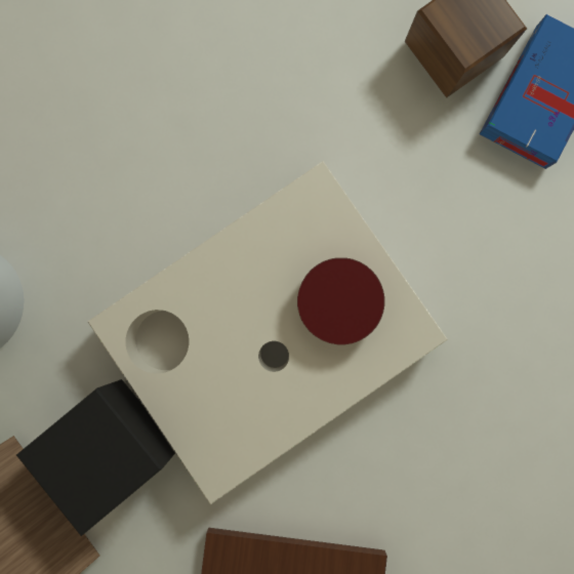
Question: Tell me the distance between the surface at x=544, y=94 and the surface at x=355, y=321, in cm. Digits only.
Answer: 16

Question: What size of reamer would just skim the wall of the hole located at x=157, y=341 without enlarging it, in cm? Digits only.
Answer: 3

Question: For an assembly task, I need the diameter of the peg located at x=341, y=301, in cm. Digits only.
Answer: 4

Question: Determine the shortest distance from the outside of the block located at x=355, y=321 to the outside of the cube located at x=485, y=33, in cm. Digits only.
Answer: 8

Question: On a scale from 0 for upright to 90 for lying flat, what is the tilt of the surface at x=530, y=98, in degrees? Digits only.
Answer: 90

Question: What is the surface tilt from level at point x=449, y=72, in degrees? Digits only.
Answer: 90

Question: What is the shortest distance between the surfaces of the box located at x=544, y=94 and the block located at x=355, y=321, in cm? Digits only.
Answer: 8

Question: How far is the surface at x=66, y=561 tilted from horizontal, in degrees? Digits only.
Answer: 42

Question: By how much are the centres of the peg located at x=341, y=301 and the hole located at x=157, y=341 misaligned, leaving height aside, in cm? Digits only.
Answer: 9

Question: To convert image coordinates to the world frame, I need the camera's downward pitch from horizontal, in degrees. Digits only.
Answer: 87

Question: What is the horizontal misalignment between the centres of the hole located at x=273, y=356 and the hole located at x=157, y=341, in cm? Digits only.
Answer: 6

